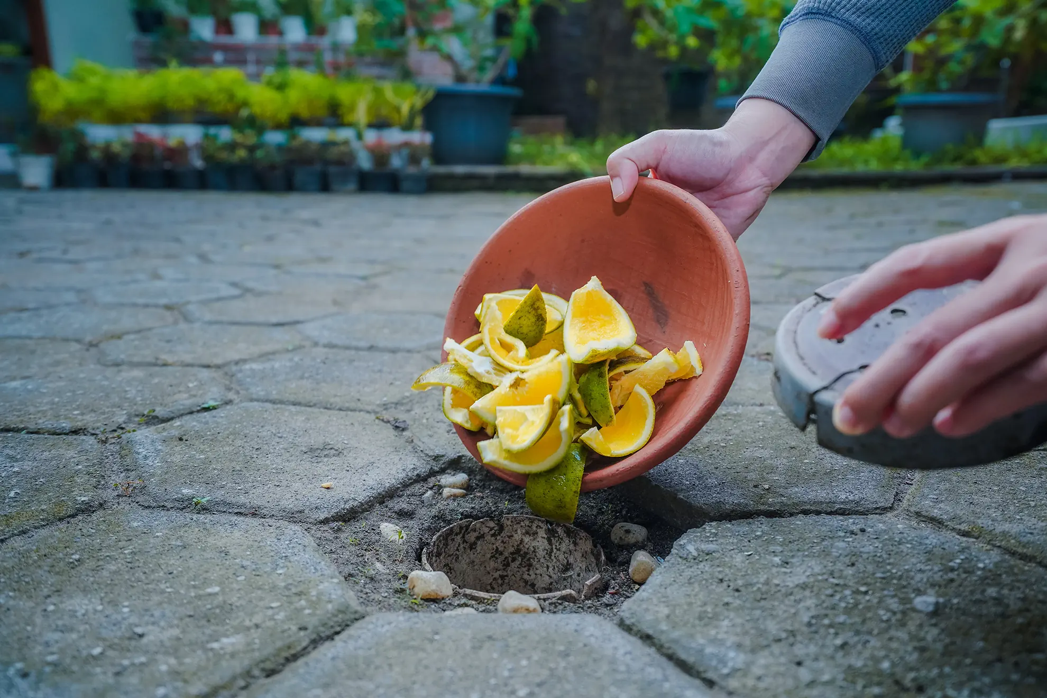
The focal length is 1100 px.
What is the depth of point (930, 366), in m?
0.483
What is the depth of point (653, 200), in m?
0.730
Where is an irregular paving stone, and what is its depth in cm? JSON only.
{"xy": [273, 461], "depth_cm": 73.0}
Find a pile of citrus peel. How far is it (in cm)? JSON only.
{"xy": [554, 387], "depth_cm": 64.7}
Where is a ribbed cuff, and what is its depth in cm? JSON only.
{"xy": [816, 75], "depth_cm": 74.6}
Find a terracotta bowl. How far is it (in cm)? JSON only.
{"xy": [642, 277], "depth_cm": 76.0}
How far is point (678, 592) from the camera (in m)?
0.581
